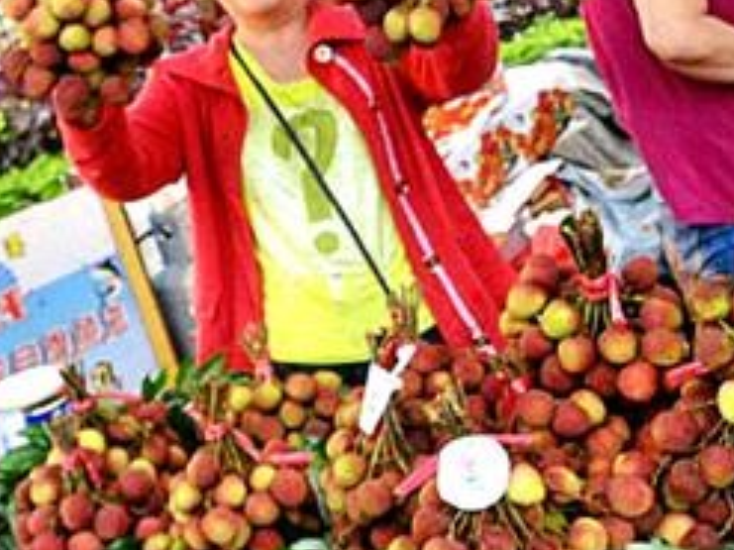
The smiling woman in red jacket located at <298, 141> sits 2.58 m from the camera.
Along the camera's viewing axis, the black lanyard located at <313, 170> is 2.57 m out.
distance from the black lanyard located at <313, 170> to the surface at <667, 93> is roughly 0.50 m
